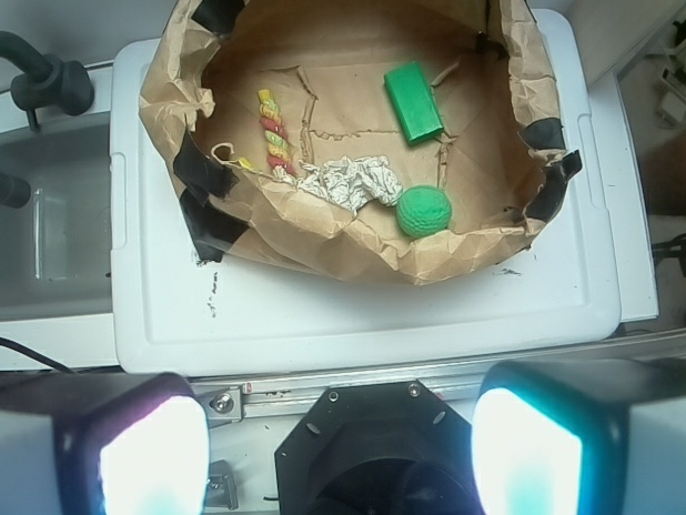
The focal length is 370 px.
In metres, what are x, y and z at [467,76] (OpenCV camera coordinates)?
(0.106, -0.154, 0.310)

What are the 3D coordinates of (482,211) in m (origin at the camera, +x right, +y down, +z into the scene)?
(0.112, -0.037, 0.296)

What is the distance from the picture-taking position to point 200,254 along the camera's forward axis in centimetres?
28.9

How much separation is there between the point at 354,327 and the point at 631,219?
0.248 meters

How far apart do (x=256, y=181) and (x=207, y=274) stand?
0.130 metres

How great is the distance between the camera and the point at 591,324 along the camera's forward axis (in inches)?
11.32

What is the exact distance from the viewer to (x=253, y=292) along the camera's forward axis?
0.940ft

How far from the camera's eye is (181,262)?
0.947ft

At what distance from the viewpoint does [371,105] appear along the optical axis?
310mm

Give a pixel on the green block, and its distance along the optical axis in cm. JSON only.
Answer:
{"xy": [413, 102], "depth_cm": 29.8}

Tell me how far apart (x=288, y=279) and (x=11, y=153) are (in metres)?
0.297

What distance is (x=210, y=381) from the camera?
11.05 inches

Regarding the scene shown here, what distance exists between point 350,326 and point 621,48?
0.963 feet

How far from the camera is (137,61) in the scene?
0.305 m

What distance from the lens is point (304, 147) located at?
0.996 feet
